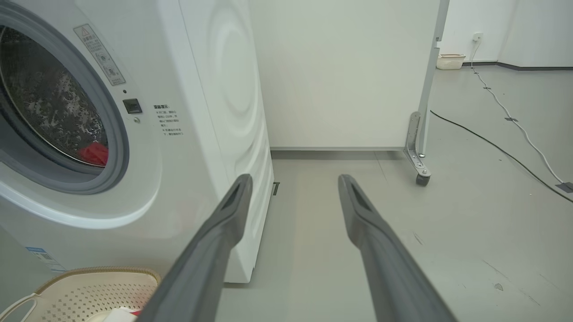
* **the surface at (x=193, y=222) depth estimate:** 17.0 inches.
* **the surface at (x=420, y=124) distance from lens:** 36.3 inches.
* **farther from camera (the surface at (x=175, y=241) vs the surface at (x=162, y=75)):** The surface at (x=175, y=241).
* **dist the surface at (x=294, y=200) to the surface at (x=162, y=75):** 26.6 inches.
